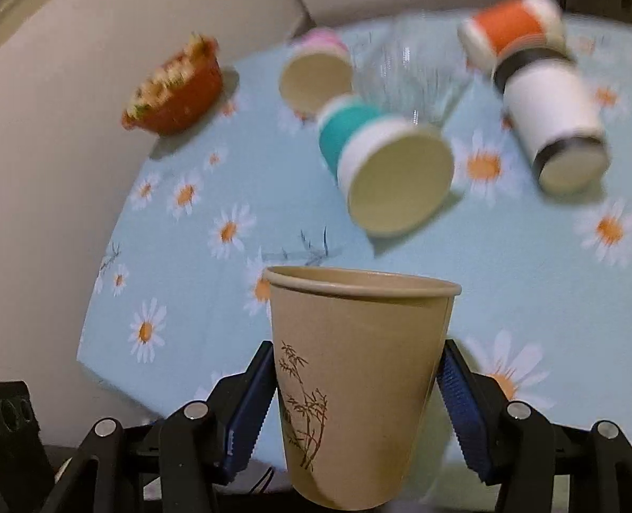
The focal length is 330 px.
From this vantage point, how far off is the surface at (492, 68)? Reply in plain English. From where the picture was taken, the surface at (492, 68) is about 22.7 cm away.
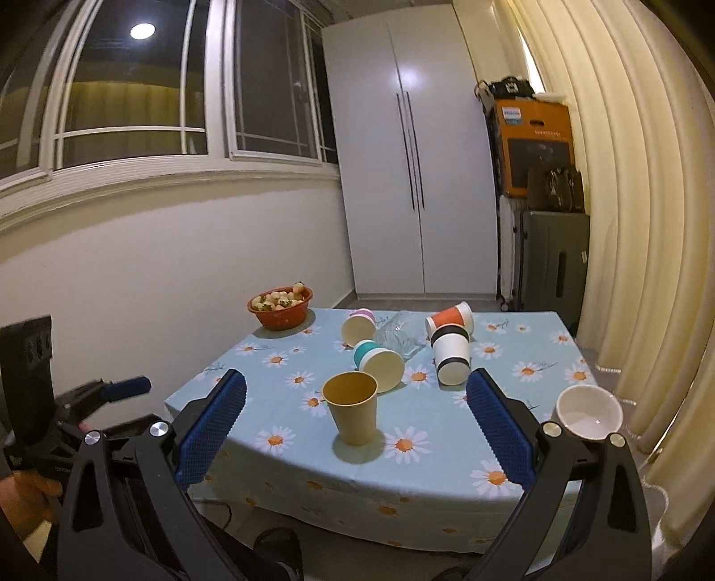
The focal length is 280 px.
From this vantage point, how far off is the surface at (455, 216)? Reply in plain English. From where the picture was taken, the surface at (455, 216) is about 159.6 cm away.
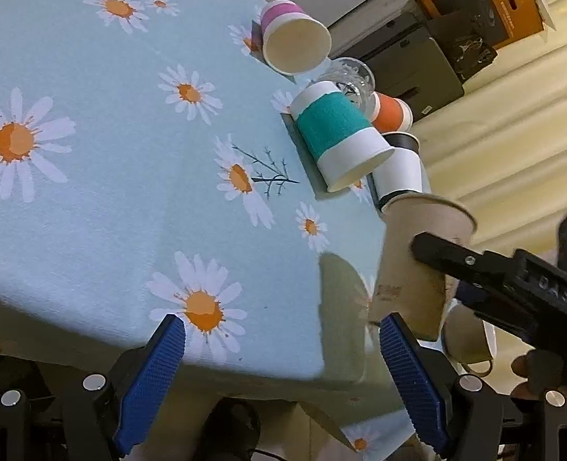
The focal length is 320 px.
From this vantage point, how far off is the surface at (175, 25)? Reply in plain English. From where the picture was taken, the surface at (175, 25) is about 23.1 cm away.
